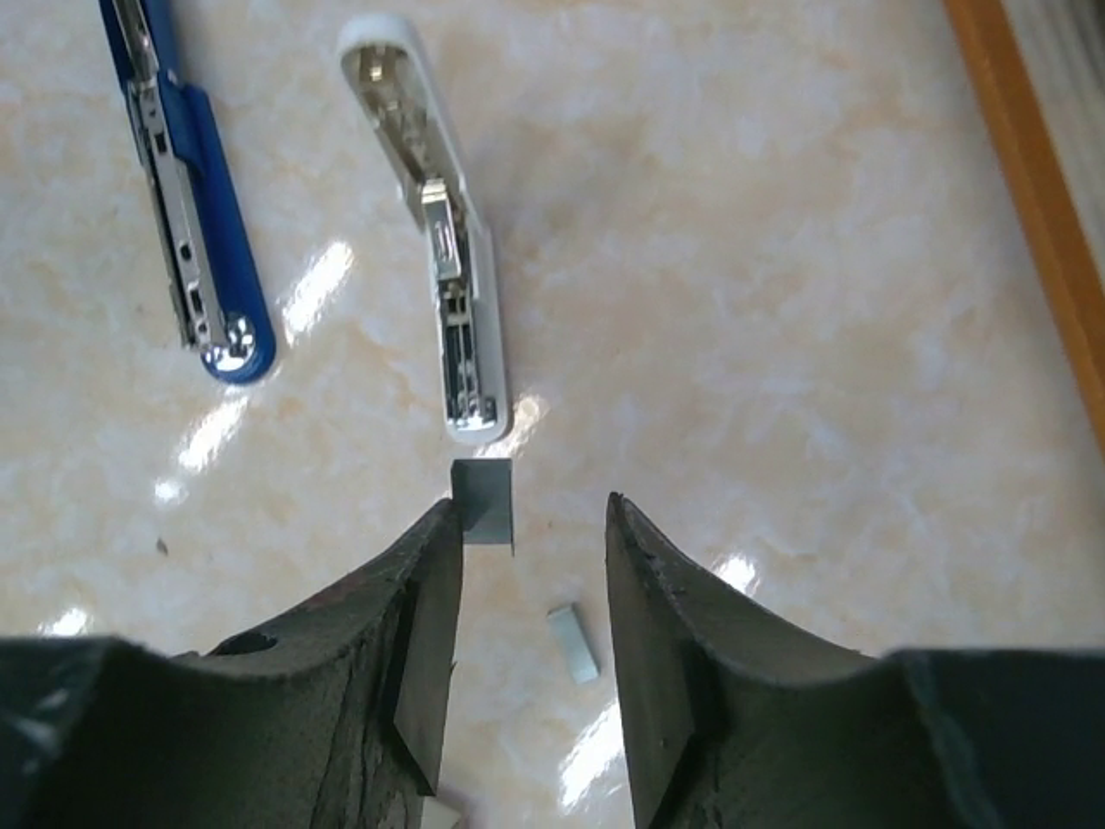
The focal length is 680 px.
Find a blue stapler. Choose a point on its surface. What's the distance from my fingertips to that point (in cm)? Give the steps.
Where the fingertips would meet: pixel (535, 512), depth ≈ 14.9 cm
Blue stapler: pixel (209, 259), depth ≈ 31.8 cm
Ahead = object depth − fingertip depth = 31.8 − 14.9 = 16.9 cm
Right of the fingertips ≈ -15.9 cm
Down from the fingertips ≈ -9.6 cm
Straight-line distance = √(ahead² + right² + down²) = √(16.9² + (-15.9)² + (-9.6)²) = 25.1 cm
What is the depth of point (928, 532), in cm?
29.5
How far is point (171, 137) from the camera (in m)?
0.314
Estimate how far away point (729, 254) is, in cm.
30.9
